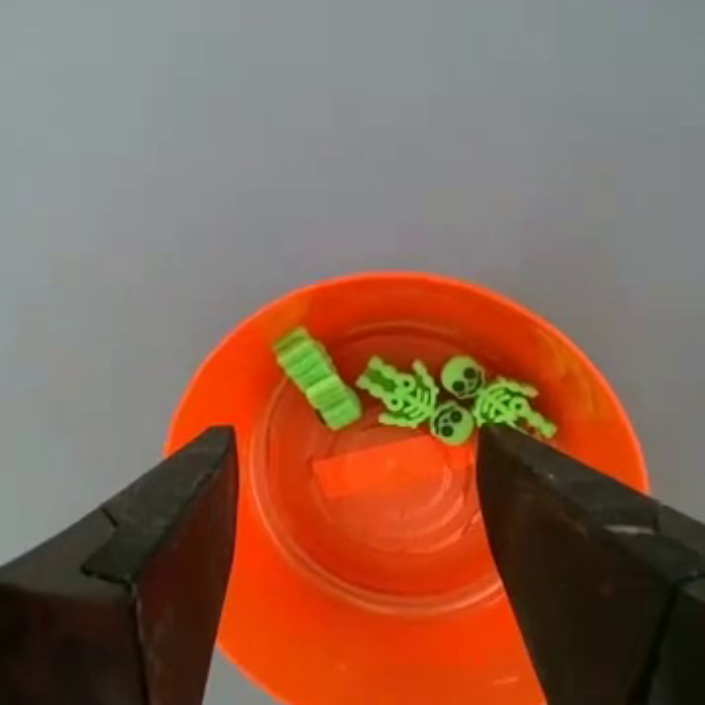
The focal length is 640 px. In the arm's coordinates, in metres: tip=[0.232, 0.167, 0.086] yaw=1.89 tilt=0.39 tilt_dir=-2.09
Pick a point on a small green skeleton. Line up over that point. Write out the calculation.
Small green skeleton: at (407, 391)
Spot straight below the gripper: (405, 399)
Offset right in the image ≈ 0.001 m
Offset up in the image ≈ 0.002 m
Image right, in the arm's axes = (cos(yaw), sin(yaw)) = (cos(1.89), sin(1.89)) = (-0.314, 0.949)
Image up, in the arm's axes = (-sin(yaw), cos(yaw)) = (-0.949, -0.314)
Move = offset right · image right + offset up · image up = 0.001 · (-0.314, 0.949) + 0.002 · (-0.949, -0.314) = (-0.002, 0.000) m
Target = tip + move = (0.232, 0.167) + (-0.002, 0.000) = (0.230, 0.167) m
Length of the move = √((-0.002)² + 0.000²) = 0.002 m
Lined up before moving (within 0.02 m)? 0.002 < 0.02, so yes
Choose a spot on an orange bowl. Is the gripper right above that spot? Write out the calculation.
Orange bowl: at (368, 623)
Spot straight below the gripper: (405, 399)
Offset right in the image ≈ -0.010 m
Offset up in the image ≈ -0.069 m
Image right, in the arm's axes = (cos(yaw), sin(yaw)) = (cos(1.89), sin(1.89)) = (-0.314, 0.949)
Image up, in the arm's axes = (-sin(yaw), cos(yaw)) = (-0.949, -0.314)
Move = offset right · image right + offset up · image up = -0.010 · (-0.314, 0.949) + (-0.069) · (-0.949, -0.314) = (0.069, 0.012) m
Target = tip + move = (0.232, 0.167) + (0.069, 0.012) = (0.301, 0.179) m
Length of the move = √(0.069² + 0.012²) = 0.070 m
Lined up (within 0.02 m)? 0.070 ≥ 0.02, so no
